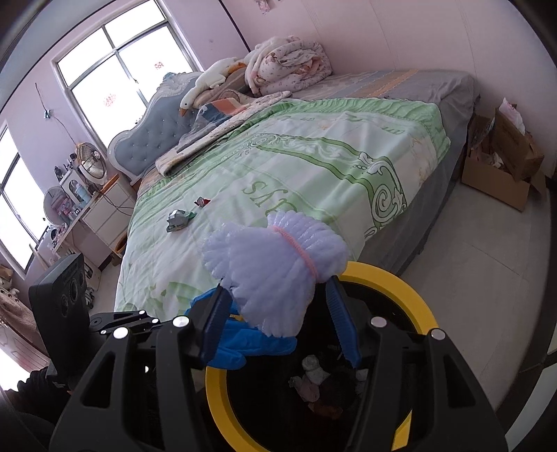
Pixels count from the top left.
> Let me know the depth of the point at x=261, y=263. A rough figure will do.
about 12cm
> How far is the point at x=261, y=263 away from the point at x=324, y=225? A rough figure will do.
about 5cm
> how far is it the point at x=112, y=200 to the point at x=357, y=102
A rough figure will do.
about 213cm
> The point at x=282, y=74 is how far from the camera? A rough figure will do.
about 129cm
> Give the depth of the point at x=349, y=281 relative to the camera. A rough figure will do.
about 25cm
